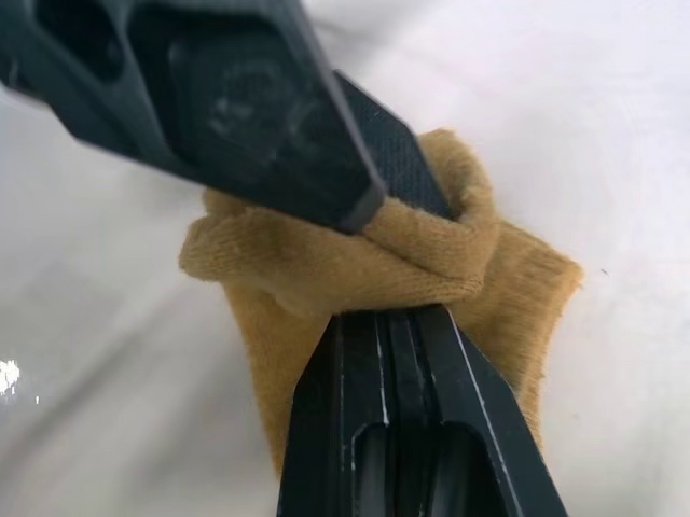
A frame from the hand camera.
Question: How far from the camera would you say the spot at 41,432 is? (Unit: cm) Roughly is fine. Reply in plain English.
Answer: The spot at 41,432 lies at roughly 12 centimetres from the camera.

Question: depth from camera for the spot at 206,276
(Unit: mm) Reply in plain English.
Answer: The distance between the lens and the spot at 206,276 is 71 millimetres.

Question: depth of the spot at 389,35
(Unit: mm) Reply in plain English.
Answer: Along the camera's viewing axis, the spot at 389,35 is 204 millimetres out.

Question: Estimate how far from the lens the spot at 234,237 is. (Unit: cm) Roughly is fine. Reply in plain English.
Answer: The z-distance from the camera to the spot at 234,237 is 7 centimetres.

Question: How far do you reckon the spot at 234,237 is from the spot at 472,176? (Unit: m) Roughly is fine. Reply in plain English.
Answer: The spot at 234,237 and the spot at 472,176 are 0.06 metres apart.

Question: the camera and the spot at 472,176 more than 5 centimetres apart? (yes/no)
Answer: Yes.

